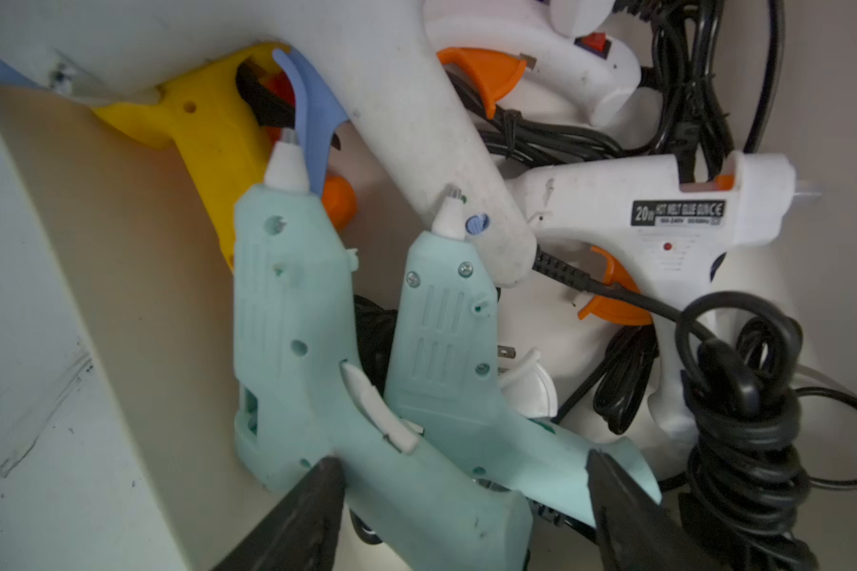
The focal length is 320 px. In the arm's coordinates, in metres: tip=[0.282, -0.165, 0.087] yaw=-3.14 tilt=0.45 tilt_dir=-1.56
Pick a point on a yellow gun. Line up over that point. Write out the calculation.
Yellow gun: pixel (212, 129)
Going straight down, the gripper lands at: (454, 466)
Gap right in the picture ≈ -0.088 m
Gap up in the picture ≈ 0.103 m
Picture right, in the arm's axes = (cos(yaw), sin(yaw)) = (cos(-3.14), sin(-3.14)) = (-1.000, -0.002)
Picture up, in the arm's axes = (-sin(yaw), cos(yaw)) = (0.002, -1.000)
Move = gap right · picture right + gap up · picture up = -0.088 · (-1.000, -0.002) + 0.103 · (0.002, -1.000) = (0.088, -0.103) m
Target = tip + move = (0.282, -0.165) + (0.088, -0.103) = (0.370, -0.268) m
Length of the move = √(0.088² + (-0.103)²) = 0.135 m
Already lined up (within 0.02 m)? 0.135 ≥ 0.02, so no
